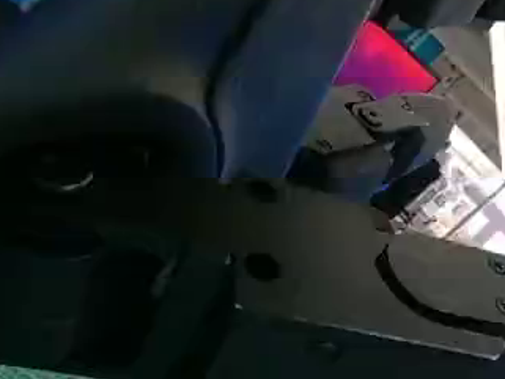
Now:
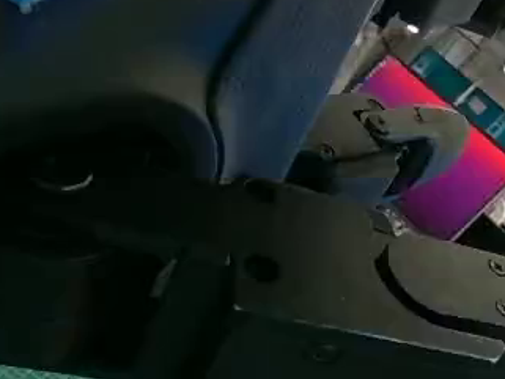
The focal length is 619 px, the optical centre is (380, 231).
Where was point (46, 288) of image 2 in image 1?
on the gripper
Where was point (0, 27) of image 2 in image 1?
on the gripper
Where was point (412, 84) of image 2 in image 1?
out of view
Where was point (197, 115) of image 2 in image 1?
on the gripper
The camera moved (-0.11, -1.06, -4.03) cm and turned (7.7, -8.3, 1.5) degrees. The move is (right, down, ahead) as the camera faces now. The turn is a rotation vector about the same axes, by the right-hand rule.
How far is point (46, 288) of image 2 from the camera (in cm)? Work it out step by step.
Same point in image 1: it moves with the camera, so can't triangulate
Estimated depth ≈ 5.7 cm
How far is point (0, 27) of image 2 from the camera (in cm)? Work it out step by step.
Same point in image 1: it moves with the camera, so can't triangulate
Estimated depth ≈ 5.0 cm
